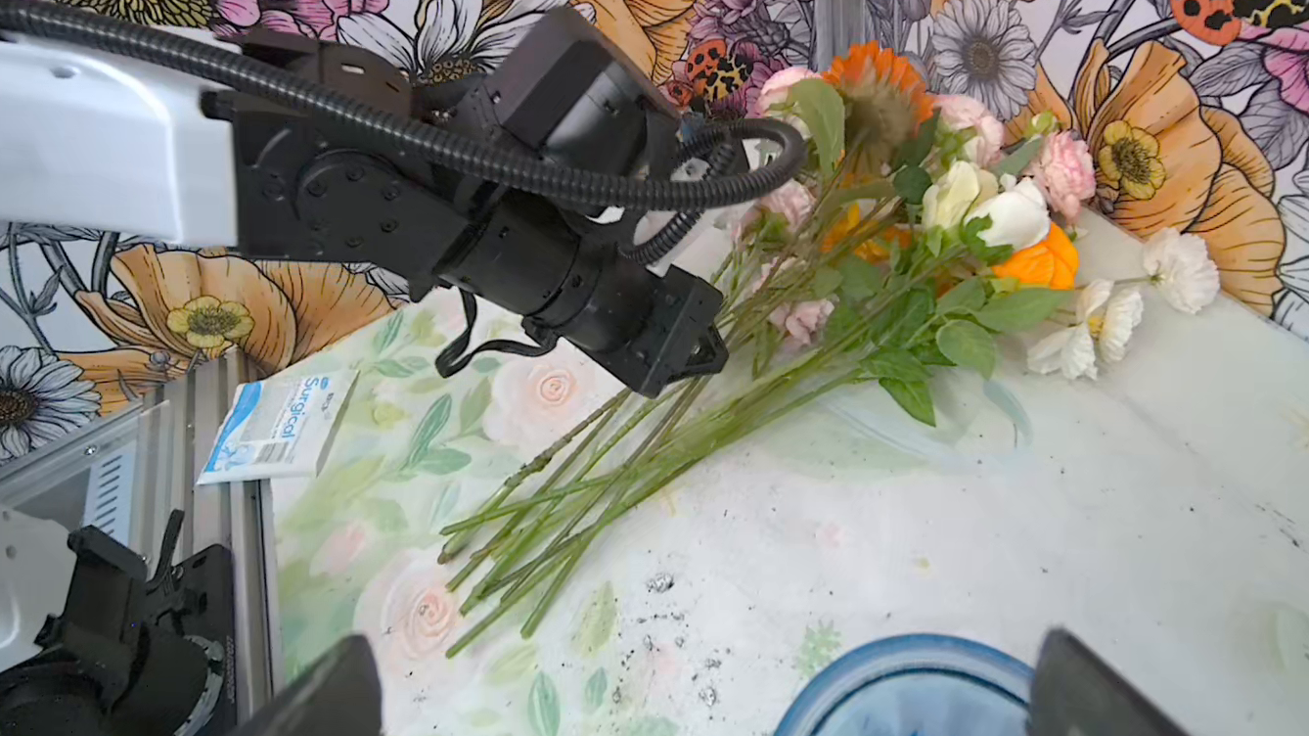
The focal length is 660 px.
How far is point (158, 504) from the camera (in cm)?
54.7
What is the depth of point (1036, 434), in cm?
45.4
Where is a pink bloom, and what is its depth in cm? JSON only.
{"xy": [1064, 167], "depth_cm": 51.4}
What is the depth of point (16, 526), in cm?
31.9
